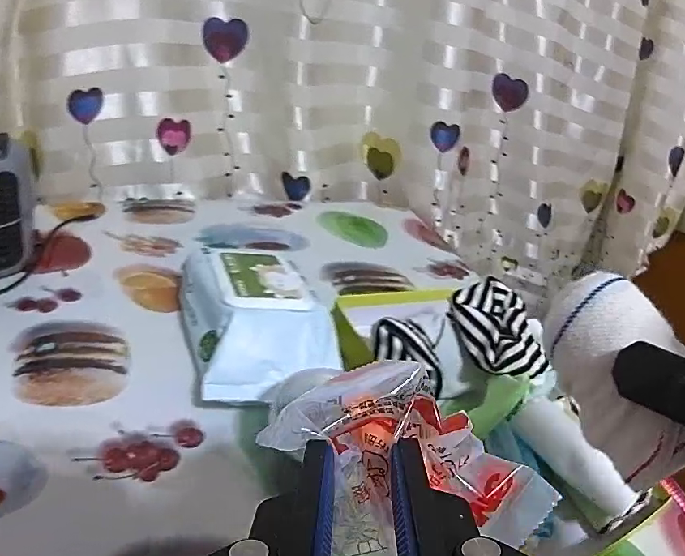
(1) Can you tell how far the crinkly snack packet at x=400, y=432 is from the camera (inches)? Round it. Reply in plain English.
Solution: Somewhere near 5 inches.
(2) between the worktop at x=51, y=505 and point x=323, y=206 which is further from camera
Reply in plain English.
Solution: Probably point x=323, y=206.
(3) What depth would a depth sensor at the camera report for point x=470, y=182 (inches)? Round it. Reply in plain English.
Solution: Its depth is about 33 inches.
